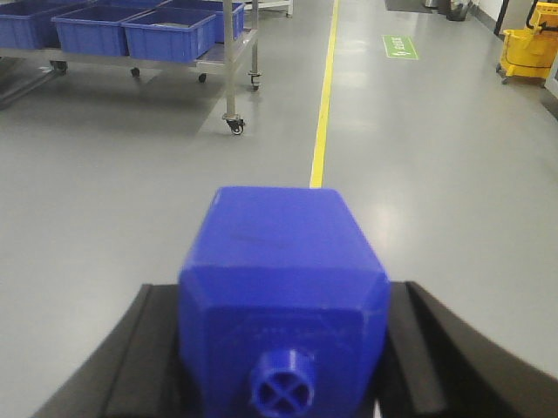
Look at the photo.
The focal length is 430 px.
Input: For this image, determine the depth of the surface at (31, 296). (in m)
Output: The camera is 1.439 m from the surface at (31, 296).
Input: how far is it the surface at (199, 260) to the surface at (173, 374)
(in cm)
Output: About 2.1 cm, straight-line.
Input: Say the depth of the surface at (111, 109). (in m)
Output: Around 2.666 m.
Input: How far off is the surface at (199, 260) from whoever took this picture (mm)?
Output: About 84 mm from the camera.
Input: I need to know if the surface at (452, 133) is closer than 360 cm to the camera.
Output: Yes.
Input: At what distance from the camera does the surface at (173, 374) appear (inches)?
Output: Its depth is about 3.2 in.
